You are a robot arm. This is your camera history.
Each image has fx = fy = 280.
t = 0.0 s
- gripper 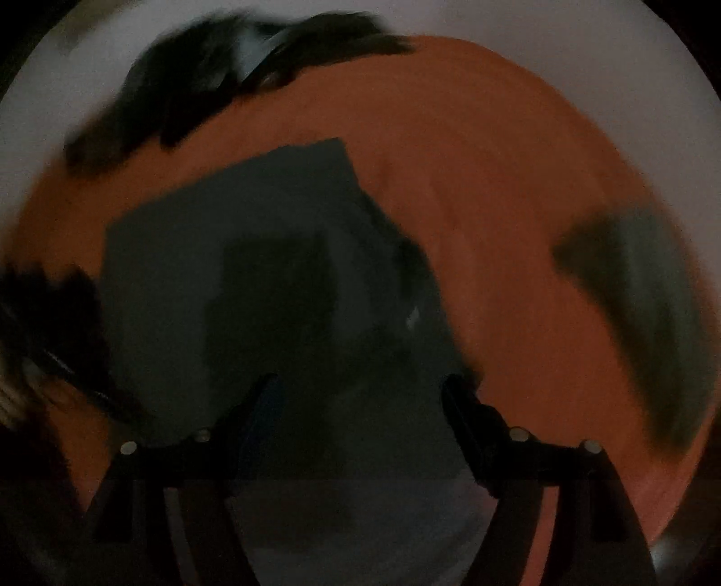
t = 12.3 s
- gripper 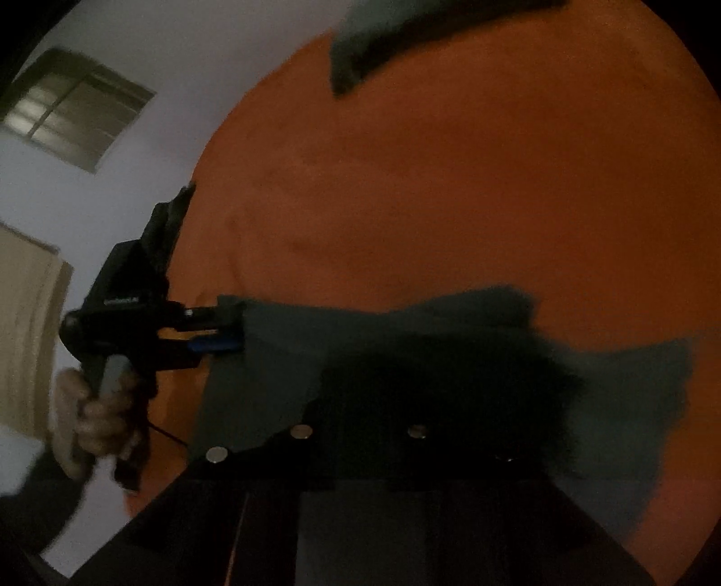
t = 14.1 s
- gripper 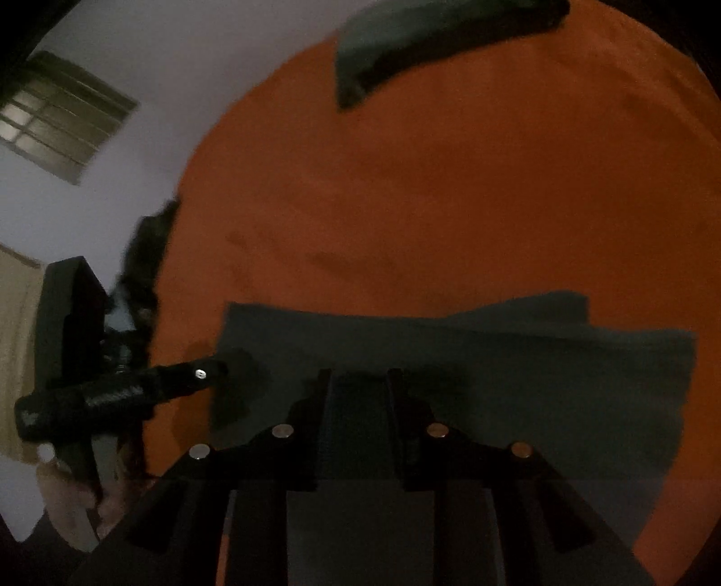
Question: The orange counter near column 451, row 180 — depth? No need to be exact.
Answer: approximately 21 centimetres

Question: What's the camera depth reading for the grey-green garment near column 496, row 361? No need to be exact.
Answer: approximately 16 centimetres

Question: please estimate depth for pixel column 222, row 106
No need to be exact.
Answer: approximately 81 centimetres

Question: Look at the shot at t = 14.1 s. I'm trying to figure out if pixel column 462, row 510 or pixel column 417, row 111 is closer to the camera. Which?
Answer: pixel column 462, row 510

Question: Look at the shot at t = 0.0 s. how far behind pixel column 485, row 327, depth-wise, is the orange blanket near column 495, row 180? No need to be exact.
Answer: approximately 6 centimetres

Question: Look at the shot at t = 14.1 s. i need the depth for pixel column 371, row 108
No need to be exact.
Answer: approximately 29 centimetres

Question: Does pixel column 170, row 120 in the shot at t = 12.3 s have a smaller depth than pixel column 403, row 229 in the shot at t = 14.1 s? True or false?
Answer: false

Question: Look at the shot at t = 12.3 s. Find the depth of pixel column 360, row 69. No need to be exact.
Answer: approximately 26 centimetres

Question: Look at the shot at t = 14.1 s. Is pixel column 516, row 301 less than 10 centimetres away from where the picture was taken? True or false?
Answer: false

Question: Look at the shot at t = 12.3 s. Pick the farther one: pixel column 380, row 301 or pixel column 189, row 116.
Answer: pixel column 189, row 116

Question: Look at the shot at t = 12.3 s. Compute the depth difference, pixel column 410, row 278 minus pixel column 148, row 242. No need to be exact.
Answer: approximately -47 centimetres

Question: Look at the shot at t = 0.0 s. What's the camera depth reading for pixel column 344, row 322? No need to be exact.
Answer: approximately 22 centimetres

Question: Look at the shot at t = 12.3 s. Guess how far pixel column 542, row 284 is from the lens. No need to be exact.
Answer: approximately 12 centimetres

